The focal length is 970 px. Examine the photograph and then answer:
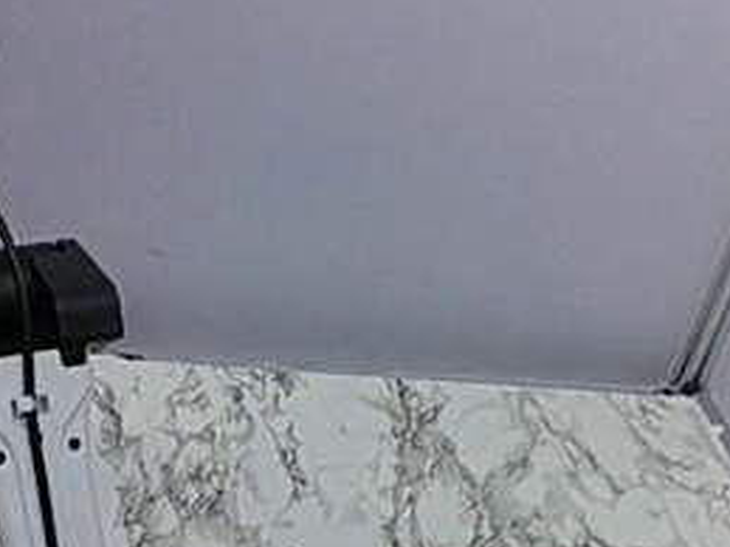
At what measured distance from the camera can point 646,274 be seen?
105.8 centimetres

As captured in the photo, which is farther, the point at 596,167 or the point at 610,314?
the point at 610,314

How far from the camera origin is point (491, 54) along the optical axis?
90.5 cm

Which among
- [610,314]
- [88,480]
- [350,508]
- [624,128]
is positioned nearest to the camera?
[88,480]

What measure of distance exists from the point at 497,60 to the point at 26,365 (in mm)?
624

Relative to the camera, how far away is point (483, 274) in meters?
1.029

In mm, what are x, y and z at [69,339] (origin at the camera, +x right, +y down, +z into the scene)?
(-128, 26, 408)

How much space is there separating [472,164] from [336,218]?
144 millimetres

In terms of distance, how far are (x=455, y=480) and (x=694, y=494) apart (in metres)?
0.252

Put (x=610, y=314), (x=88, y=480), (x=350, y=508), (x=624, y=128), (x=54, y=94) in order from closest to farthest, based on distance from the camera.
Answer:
1. (x=88, y=480)
2. (x=350, y=508)
3. (x=54, y=94)
4. (x=624, y=128)
5. (x=610, y=314)

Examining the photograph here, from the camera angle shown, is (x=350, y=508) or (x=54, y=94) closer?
(x=350, y=508)

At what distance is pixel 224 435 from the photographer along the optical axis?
86.7 cm

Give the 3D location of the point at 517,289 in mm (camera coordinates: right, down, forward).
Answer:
(164, 16, 1042)

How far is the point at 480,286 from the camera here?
1.036m

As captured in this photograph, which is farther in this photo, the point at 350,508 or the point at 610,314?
the point at 610,314

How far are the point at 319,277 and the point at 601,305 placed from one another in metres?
0.319

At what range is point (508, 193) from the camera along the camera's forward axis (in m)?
0.984

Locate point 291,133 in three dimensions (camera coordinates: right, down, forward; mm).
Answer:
(-70, -133, 922)

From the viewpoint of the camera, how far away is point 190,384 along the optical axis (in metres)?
0.918

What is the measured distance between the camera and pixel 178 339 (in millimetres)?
1012

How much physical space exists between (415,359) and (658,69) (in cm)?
40.9

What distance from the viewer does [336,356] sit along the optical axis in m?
1.058

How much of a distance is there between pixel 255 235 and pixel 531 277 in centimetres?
30.0
